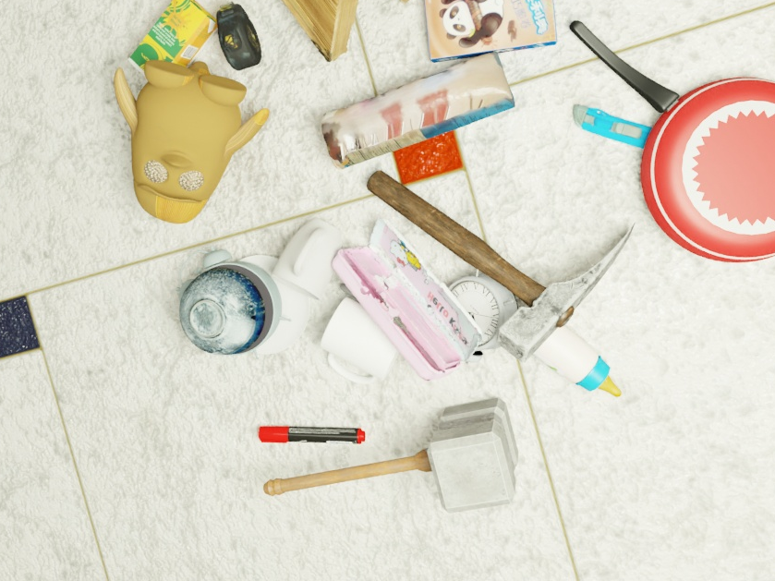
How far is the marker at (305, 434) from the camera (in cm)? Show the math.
Edges: (258, 434), (365, 435)
True span across the line of sight: about 14.4 cm
Span in the image = sqrt((365 - 258)^2 + (435 - 434)^2) = 107 px
Focal length: about 850 px
Depth = focal length * true span / span in the image = 850 * 14.4 / 107 = 114.4 cm
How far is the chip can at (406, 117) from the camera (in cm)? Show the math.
Edges: (326, 145), (505, 78)
True span across the line of sight: about 23.4 cm
Span in the image = sqrt((505 - 326)^2 + (145 - 78)^2) = 191 px
Depth = focal length * true span / span in the image = 850 * 23.4 / 191 = 104.1 cm
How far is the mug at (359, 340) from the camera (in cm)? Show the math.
Edges: (333, 312), (386, 375)
True span across the line of sight: about 10.6 cm
Span in the image = sqrt((386 - 333)^2 + (375 - 312)^2) = 82 px
Depth = focal length * true span / span in the image = 850 * 10.6 / 82 = 109.9 cm
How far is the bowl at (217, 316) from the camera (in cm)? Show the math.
Edges: (222, 268), (222, 354)
True span across the line of sight: about 10.9 cm
Span in the image = 354 - 268 = 86 px
Depth = focal length * true span / span in the image = 850 * 10.9 / 86 = 107.7 cm
